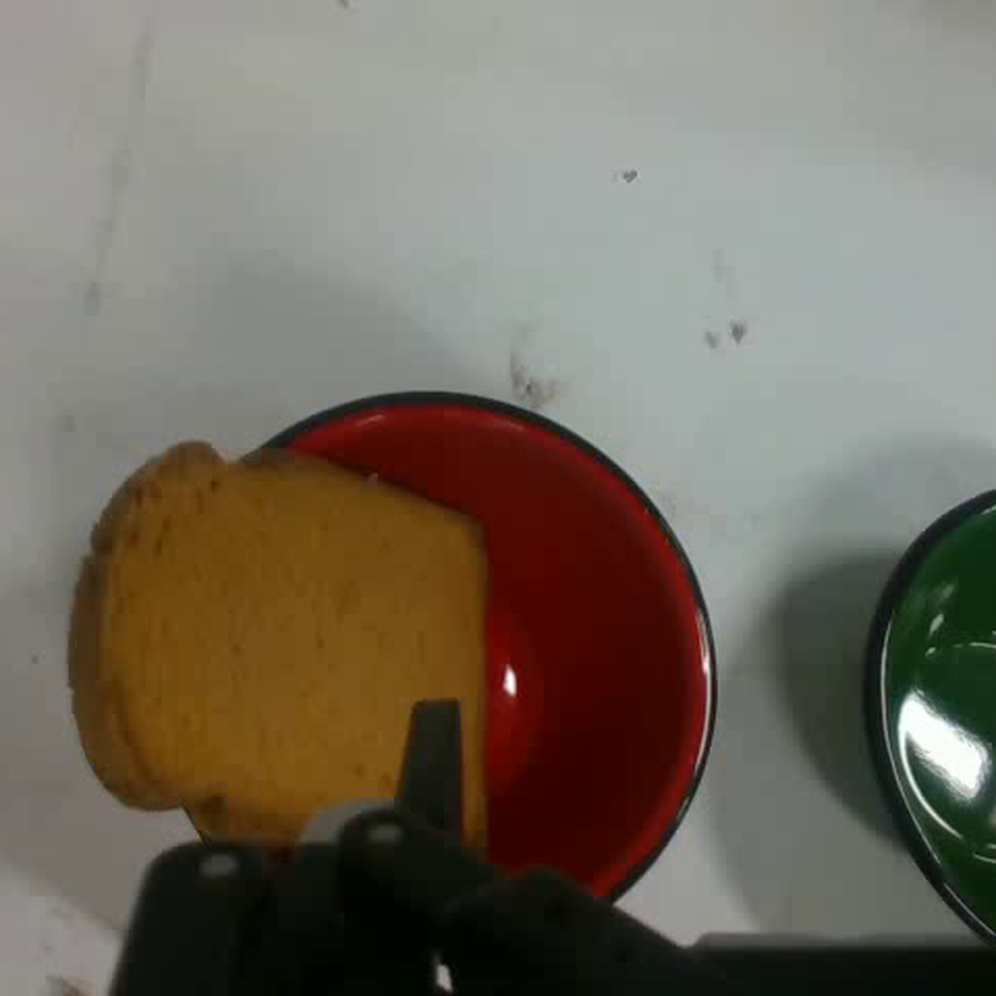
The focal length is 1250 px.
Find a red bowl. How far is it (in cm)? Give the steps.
Position in the image: (590, 644)
Endpoints: (418, 395), (665, 844)
Span in pixels = sqrt((665 - 418)^2 + (844 - 395)^2) = 512 px
Actual span ≈ 13.8 cm
Distance from the camera = focal length * actual span / span in pixels = 1250 * 13.8 / 512 = 33.7 cm
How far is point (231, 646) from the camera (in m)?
0.29
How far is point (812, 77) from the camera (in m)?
0.49
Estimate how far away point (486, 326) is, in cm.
42.2
